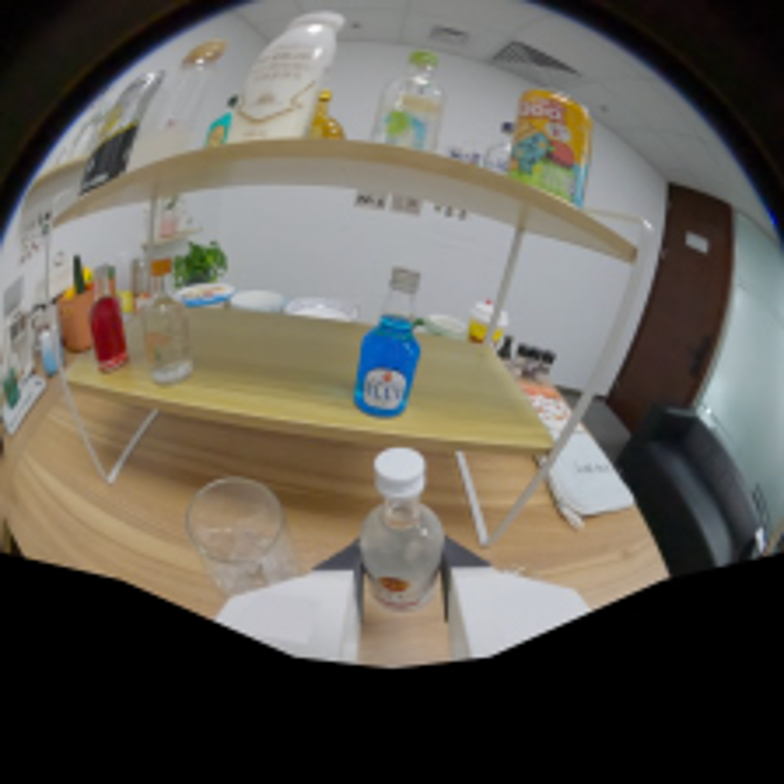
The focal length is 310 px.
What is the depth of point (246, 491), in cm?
17.3
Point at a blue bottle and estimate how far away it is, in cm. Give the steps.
Position in the image: (390, 351)
Endpoints: (379, 415), (404, 270)
Apparent size = √((404 - 379)² + (415 - 270)²) = 147 px
Physical size ≈ 9.6 cm
Distance from the camera = focal length · physical size / apparent size = 310 · 9.6 / 147 = 20.2 cm
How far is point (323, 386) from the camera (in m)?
0.23
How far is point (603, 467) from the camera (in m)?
0.44
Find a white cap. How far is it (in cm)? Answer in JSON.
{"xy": [397, 477], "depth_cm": 9.4}
